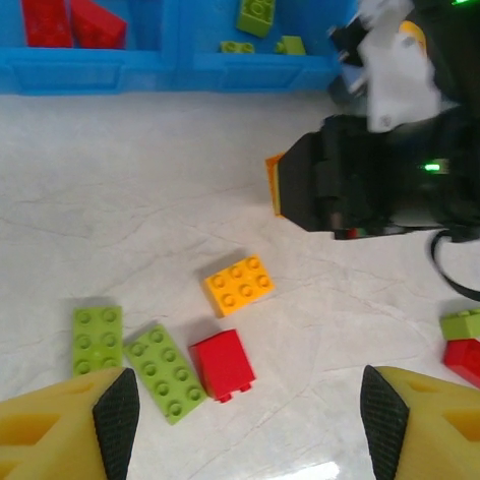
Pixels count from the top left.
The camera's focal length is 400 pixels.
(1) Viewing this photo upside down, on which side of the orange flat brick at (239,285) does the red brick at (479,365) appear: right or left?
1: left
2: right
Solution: 1
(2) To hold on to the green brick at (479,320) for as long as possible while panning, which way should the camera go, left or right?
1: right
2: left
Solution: 1
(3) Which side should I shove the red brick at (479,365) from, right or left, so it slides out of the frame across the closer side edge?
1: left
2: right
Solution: 1
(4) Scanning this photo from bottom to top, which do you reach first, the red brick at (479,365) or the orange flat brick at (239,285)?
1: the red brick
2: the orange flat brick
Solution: 1
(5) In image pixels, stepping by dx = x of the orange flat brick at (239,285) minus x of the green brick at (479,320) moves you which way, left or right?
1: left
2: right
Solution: 1
